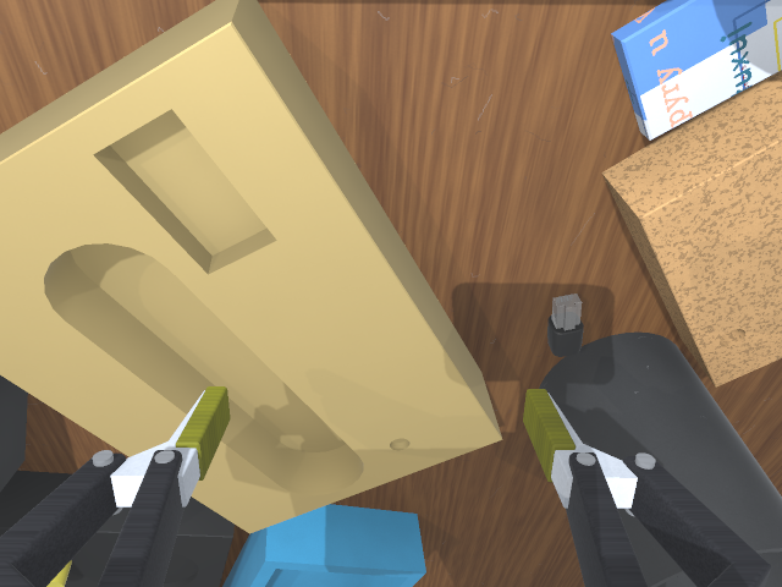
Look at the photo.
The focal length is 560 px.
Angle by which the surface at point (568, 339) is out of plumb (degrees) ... 88
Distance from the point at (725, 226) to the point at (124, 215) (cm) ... 20.9
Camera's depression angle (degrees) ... 49
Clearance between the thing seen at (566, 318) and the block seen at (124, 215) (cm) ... 3.8
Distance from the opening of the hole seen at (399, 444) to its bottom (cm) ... 0.4
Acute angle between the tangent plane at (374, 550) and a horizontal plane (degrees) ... 90
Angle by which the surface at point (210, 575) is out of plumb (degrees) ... 90
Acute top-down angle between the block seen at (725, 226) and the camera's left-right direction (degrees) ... 56
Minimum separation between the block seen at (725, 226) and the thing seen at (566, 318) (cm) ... 3.3
